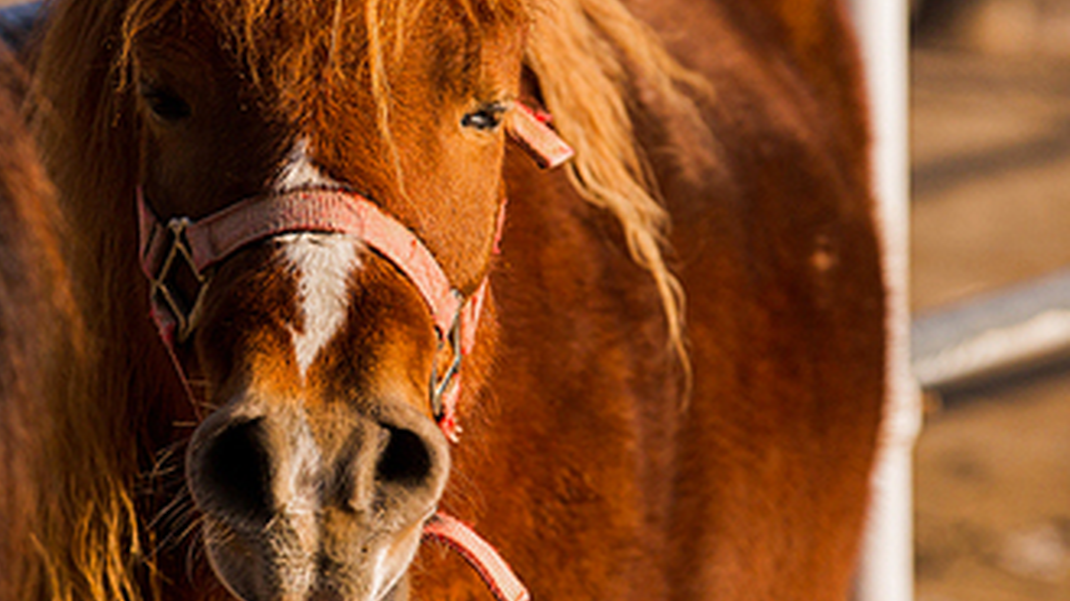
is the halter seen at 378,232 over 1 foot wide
no
